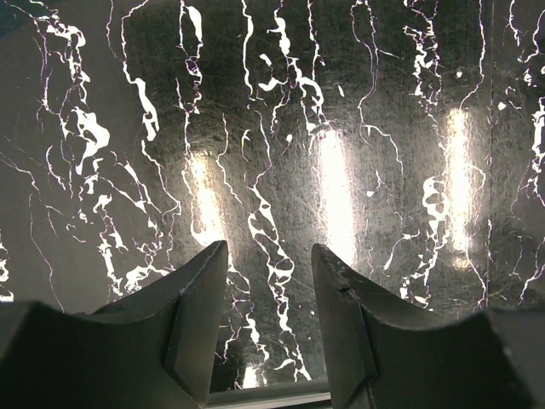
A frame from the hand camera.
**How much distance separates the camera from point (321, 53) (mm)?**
278 millimetres

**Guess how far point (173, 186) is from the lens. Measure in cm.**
30.4 centimetres

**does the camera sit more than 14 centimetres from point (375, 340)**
nope

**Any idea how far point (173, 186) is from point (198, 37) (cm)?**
12.9 centimetres

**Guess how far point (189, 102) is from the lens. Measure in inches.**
11.3 inches

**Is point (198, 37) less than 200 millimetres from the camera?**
nope

